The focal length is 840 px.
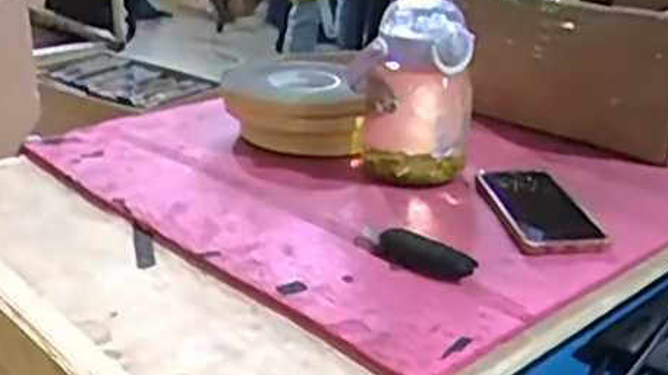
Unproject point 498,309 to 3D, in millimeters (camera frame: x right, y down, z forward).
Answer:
(122, 90, 617)

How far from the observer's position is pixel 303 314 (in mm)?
616

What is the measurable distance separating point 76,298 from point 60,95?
4.532 feet

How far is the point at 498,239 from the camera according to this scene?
0.731 m

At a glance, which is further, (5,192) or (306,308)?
(5,192)

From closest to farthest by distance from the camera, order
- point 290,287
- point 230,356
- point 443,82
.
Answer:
point 230,356, point 290,287, point 443,82

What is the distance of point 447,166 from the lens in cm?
84.3

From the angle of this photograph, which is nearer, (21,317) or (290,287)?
(21,317)

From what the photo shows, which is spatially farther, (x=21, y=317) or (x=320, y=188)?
(x=320, y=188)

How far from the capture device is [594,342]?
67.1cm

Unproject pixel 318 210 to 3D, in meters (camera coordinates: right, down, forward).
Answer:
(-0.014, 0.021, 0.775)

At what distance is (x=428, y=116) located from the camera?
0.773 metres

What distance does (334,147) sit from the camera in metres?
0.896

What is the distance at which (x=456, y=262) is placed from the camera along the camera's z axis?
65.7 cm

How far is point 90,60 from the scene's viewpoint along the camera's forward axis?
2.400m

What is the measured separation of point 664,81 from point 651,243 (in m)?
0.148

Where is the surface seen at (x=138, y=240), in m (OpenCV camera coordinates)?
(-0.169, 0.046, 0.735)

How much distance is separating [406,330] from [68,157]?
1.450 ft

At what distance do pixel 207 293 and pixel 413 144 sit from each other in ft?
0.843

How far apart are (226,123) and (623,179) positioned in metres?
0.433

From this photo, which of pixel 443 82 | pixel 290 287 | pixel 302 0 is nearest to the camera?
pixel 290 287

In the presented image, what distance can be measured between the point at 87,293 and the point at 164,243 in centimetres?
8.9

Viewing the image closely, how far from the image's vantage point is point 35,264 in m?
0.678
